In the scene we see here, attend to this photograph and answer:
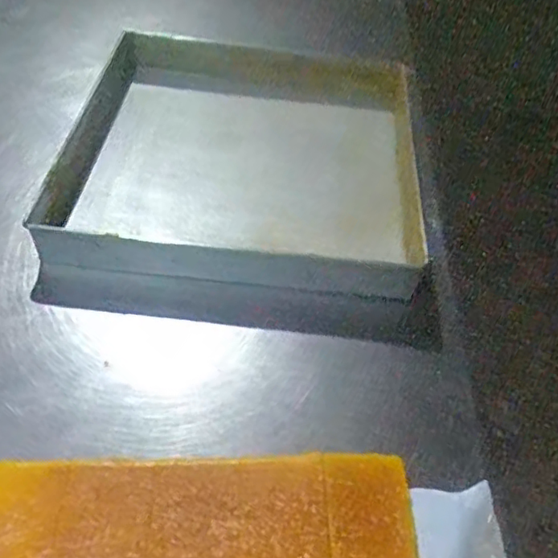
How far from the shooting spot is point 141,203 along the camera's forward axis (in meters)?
0.762

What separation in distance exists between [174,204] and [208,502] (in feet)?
1.302

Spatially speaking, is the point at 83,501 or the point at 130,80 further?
the point at 130,80

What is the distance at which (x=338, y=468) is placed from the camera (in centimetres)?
50.0

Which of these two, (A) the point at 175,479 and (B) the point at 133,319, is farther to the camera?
(B) the point at 133,319

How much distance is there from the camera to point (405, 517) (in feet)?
1.585

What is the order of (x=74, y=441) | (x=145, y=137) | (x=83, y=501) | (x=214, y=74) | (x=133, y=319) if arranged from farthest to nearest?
(x=214, y=74)
(x=145, y=137)
(x=133, y=319)
(x=74, y=441)
(x=83, y=501)

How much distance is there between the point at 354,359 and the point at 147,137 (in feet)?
1.473

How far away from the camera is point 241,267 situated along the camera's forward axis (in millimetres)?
647

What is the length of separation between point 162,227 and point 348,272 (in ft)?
0.809

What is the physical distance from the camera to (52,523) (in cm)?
46.8

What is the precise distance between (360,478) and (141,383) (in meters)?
0.235

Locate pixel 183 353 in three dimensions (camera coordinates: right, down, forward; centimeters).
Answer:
(-9.8, 7.6, 61.0)

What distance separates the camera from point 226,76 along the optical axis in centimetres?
92.7

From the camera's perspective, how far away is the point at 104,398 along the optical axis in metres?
0.584

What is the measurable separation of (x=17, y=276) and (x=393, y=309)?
1.399ft

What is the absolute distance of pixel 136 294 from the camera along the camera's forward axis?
0.678 metres

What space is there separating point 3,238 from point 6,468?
1.041 ft

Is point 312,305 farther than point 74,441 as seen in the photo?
Yes

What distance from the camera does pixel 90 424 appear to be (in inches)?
22.64

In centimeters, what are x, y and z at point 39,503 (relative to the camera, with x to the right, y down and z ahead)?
(-19.2, 18.0, 47.5)

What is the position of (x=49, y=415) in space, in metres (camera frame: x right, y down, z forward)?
(-0.224, 0.133, 0.578)

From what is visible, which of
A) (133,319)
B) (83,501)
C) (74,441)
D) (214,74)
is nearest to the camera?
(83,501)
